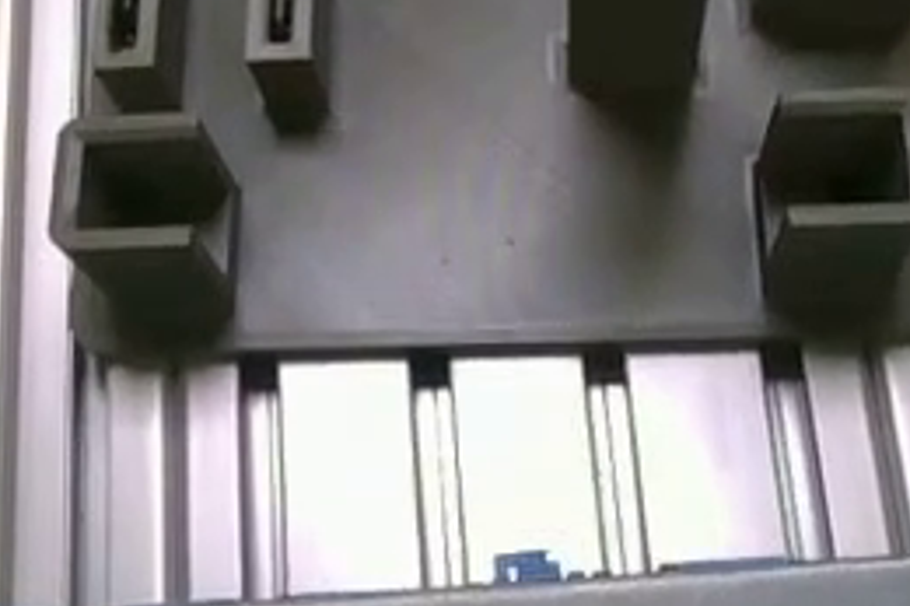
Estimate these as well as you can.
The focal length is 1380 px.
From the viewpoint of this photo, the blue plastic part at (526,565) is 30 cm away.
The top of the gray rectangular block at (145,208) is 4 cm above the table.
